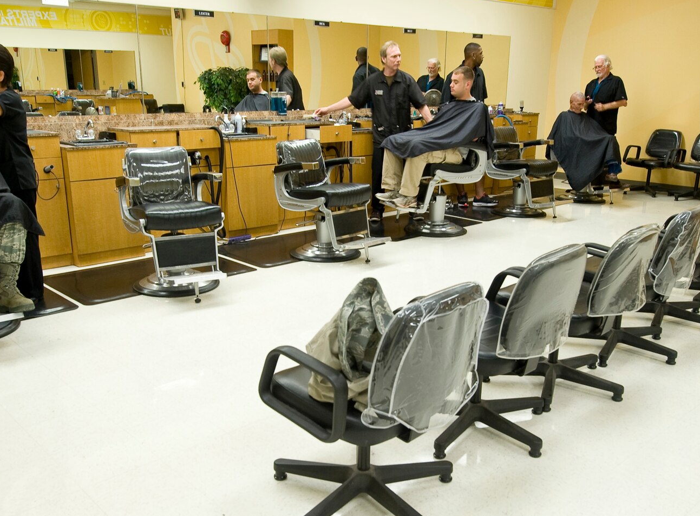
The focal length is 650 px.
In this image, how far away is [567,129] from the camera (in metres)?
7.15

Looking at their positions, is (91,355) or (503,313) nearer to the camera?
(503,313)

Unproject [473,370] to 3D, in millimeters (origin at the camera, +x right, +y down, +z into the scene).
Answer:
(388, 354, 2018)

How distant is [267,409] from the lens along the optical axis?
102 inches

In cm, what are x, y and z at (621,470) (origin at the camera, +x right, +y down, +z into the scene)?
(95, 74, 222)

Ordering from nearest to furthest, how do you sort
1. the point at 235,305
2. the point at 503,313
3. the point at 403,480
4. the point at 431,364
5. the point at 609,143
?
the point at 431,364
the point at 403,480
the point at 503,313
the point at 235,305
the point at 609,143

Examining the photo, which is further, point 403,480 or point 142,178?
point 142,178

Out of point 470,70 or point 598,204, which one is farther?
point 598,204

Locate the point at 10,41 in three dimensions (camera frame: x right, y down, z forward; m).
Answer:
(-2.31, -1.46, 4.50)

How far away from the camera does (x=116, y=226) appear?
4.70 m

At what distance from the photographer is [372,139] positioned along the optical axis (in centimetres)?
631

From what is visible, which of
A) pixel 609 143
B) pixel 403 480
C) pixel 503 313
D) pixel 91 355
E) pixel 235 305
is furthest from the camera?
pixel 609 143

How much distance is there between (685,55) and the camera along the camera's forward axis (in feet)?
25.1

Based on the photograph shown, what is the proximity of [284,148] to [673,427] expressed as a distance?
318 centimetres

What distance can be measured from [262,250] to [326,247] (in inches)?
21.6

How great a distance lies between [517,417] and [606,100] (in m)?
5.71

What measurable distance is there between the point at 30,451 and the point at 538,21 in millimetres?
8221

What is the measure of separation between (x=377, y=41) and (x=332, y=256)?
3.00m

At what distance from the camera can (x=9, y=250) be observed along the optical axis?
3241 mm

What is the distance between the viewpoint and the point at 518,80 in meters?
8.62

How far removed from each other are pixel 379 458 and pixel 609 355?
1502mm

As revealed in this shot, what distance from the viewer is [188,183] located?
425 centimetres

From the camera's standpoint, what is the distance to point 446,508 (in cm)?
201
